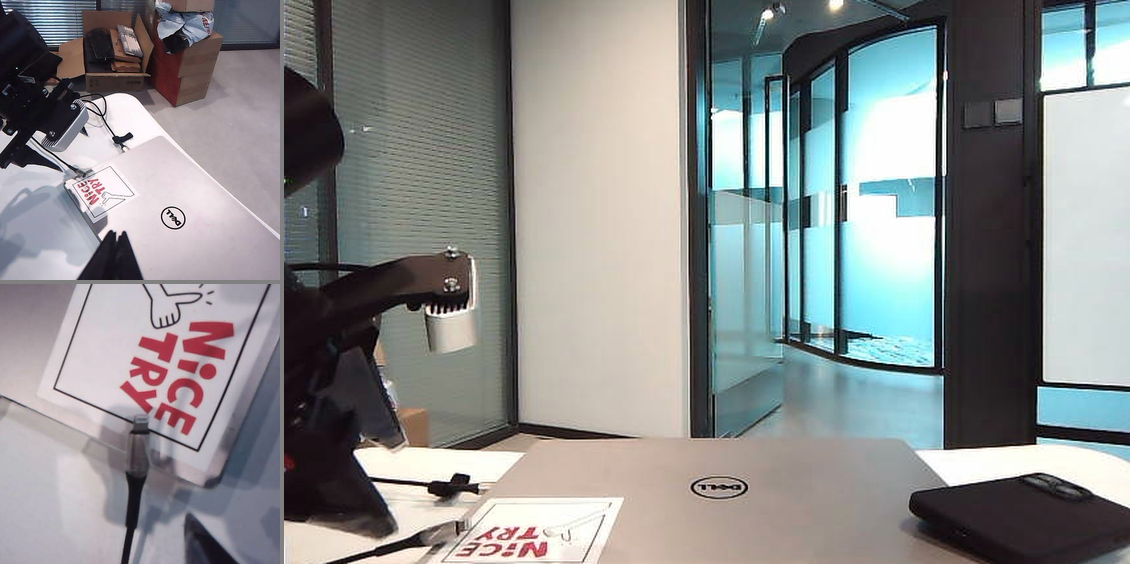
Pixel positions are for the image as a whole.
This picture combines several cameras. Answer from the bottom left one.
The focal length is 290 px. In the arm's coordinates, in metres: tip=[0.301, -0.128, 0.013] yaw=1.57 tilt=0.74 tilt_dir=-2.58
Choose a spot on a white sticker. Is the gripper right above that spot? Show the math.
White sticker: at (171, 345)
Where the gripper would land: (122, 504)
Error right in the picture ≈ 0.022 m
Error up in the picture ≈ 0.070 m
Picture right, in the arm's axes = (cos(yaw), sin(yaw)) = (cos(1.57), sin(1.57)) = (0.001, 1.000)
Picture up, in the arm's axes = (-sin(yaw), cos(yaw)) = (-1.000, 0.001)
Move = error right × picture right + error up × picture up = 0.022 × (0.001, 1.000) + 0.070 × (-1.000, 0.001) = (-0.070, 0.022) m
New position = tip + move = (0.301, -0.128) + (-0.070, 0.022) = (0.231, -0.106) m
Distance to move = √((-0.070)² + 0.022²) = 0.073 m
Lined up (within 0.02 m)? 0.073 ≥ 0.02, so no
